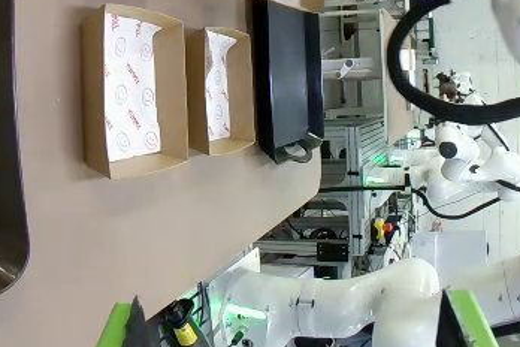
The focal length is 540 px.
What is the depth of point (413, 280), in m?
0.943
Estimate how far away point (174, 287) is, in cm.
55.4
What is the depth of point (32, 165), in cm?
36.9
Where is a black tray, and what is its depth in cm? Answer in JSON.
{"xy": [289, 84], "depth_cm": 92.5}
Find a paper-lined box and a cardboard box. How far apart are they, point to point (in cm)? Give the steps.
Paper-lined box: at (132, 47), depth ≈ 49.8 cm
Cardboard box: at (169, 39), depth ≈ 54.2 cm
Difference in the image plane ≈ 3.0 cm
Depth difference = 54.2 − 49.8 = 4.4 cm
Total distance = √(difference in the image plane² + depth difference²) = √(3.0² + 4.4²) = 5.3 cm
